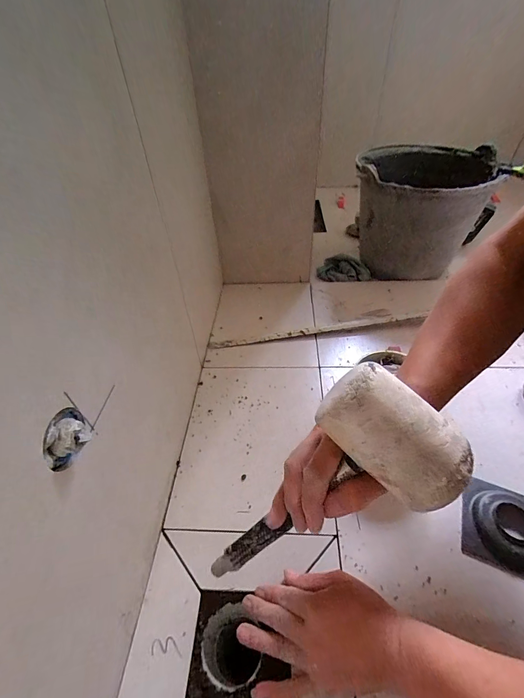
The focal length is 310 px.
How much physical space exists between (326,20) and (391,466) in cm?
67.1

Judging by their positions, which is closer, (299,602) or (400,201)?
(299,602)

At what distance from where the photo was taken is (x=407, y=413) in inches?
8.36

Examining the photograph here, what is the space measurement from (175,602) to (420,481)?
0.328m

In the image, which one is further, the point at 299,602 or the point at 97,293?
the point at 97,293

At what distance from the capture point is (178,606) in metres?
0.359

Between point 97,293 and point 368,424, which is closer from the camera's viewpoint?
point 368,424

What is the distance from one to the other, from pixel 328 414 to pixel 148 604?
1.089ft

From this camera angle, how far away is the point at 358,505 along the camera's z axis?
0.258m

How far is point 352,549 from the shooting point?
1.264 ft

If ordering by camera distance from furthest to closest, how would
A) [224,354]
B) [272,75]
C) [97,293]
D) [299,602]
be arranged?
[224,354]
[97,293]
[272,75]
[299,602]

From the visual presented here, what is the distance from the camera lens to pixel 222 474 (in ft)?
1.521

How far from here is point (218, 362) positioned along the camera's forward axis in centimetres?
62.5

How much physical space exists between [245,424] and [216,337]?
22.8 cm

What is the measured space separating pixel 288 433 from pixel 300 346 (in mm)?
202

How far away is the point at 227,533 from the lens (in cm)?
40.5

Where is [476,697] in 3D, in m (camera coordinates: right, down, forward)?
(0.157, 0.255, 0.229)

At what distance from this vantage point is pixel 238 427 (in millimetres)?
517

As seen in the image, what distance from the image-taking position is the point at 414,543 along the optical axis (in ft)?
1.273

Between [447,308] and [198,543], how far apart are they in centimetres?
41.5

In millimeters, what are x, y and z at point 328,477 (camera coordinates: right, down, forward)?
(54, 105, 258)

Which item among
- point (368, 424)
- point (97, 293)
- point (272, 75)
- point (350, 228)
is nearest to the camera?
point (368, 424)

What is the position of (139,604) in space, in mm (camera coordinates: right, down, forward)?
(-138, 286, 352)
